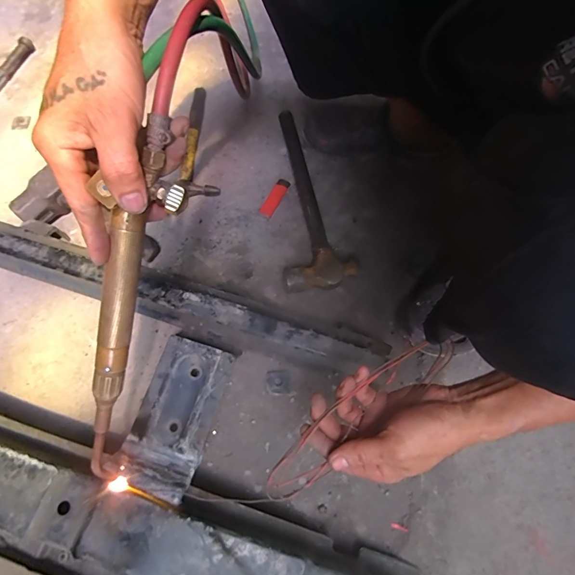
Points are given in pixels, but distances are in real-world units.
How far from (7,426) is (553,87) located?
0.632 metres

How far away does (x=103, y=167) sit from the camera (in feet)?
0.754

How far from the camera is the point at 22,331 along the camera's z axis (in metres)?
0.574

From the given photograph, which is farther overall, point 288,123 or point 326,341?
point 288,123

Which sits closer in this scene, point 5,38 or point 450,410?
point 450,410

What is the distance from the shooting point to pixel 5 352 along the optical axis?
562mm

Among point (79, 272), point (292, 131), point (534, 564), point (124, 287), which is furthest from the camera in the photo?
point (292, 131)

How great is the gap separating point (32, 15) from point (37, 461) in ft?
3.292

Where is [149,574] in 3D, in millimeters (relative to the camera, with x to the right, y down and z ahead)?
(-142, 294, 370)

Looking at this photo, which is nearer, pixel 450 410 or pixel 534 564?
pixel 450 410

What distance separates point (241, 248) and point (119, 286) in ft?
1.067

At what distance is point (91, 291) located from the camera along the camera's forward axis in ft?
1.738

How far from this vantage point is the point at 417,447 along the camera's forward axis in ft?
1.000

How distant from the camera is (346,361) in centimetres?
46.6

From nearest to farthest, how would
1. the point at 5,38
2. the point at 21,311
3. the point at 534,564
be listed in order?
1. the point at 534,564
2. the point at 21,311
3. the point at 5,38

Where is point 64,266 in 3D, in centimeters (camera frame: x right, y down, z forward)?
(-32.0, -3.1, 52.0)

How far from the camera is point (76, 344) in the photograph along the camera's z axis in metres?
0.562

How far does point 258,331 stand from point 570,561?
43.1 cm

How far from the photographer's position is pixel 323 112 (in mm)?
634

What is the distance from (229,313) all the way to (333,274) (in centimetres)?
17.0

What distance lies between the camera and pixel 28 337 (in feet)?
1.866

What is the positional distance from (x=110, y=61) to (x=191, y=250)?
399 millimetres

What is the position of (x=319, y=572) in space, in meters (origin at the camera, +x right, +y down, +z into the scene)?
(0.034, 0.304, 0.386)
